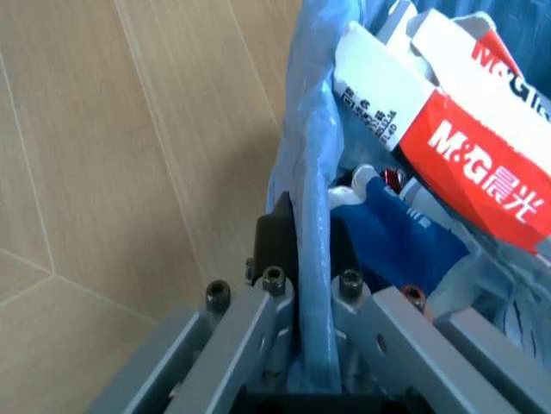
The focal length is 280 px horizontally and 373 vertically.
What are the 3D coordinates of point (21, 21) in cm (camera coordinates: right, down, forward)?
(-32.2, -17.9, 35.9)

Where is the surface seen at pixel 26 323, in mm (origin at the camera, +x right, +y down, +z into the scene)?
(-252, 88, 286)

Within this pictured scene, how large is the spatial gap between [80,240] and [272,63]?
0.960 ft

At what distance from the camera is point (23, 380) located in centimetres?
27.6

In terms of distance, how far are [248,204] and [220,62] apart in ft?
0.507

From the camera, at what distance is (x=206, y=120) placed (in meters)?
0.366

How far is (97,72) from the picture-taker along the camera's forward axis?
0.359 m

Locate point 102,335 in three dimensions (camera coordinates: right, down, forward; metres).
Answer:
(-0.182, 0.101, 0.299)

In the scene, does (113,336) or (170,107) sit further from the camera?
(170,107)

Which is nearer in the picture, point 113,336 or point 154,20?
point 113,336

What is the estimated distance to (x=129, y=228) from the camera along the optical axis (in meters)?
0.327

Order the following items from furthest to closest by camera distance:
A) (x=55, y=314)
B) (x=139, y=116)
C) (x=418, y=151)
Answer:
(x=139, y=116)
(x=55, y=314)
(x=418, y=151)

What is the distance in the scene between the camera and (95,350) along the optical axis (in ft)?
0.965

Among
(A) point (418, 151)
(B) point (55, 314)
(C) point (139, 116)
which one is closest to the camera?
(A) point (418, 151)

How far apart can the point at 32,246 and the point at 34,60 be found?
18.0cm

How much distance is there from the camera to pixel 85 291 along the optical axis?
30.5 centimetres

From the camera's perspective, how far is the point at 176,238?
33.3 centimetres

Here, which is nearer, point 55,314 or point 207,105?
point 55,314

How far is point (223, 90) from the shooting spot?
1.236 ft

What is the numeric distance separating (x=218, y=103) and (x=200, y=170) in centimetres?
7.4

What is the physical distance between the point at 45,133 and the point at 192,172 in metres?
0.178

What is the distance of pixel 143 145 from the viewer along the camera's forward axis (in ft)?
1.145

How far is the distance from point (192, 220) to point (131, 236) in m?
0.070
